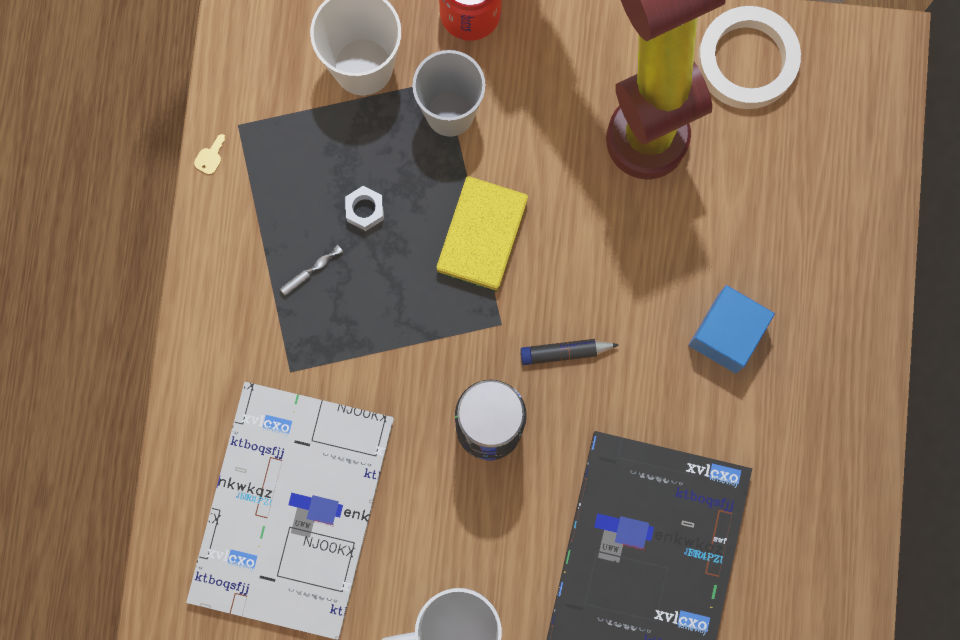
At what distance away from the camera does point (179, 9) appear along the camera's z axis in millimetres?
2475

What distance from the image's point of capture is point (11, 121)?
96.32 inches

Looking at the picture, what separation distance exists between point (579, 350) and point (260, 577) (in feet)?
1.318

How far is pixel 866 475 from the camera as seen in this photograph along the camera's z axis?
66.42 inches

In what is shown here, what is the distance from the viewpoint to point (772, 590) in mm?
1668

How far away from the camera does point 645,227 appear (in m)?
1.727

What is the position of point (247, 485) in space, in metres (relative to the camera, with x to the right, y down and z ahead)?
(-0.239, 0.170, 1.668)

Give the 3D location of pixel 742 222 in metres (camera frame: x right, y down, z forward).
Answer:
(0.280, -0.104, 1.728)

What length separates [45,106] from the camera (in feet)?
8.040

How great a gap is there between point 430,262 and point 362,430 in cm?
19.3

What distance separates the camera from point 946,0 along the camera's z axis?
1.704 m

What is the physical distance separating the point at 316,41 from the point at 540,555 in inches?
22.61

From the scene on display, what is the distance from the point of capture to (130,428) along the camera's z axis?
2375mm

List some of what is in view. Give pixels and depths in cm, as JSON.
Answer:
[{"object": "jar", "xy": [490, 419], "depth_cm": 154.2}, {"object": "cup", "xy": [449, 91], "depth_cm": 174.4}]

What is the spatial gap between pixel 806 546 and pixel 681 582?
0.139 metres

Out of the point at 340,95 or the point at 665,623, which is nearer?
the point at 665,623
